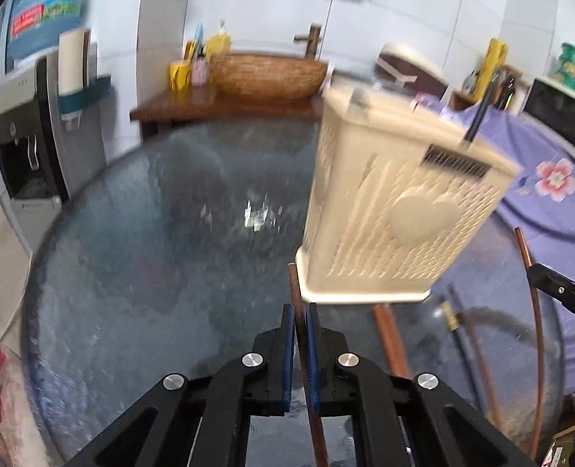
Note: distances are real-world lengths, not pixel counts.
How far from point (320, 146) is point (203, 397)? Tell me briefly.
Going straight from point (203, 397) to point (320, 146) covers 16.0 centimeters.

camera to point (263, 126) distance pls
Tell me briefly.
In camera coordinates, point (263, 126) has a depth of 52.7 centimeters.

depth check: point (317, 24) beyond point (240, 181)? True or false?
true

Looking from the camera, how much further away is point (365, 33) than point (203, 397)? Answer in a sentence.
The difference in camera distance, point (365, 33) minus point (203, 397), is 75.6 centimeters.

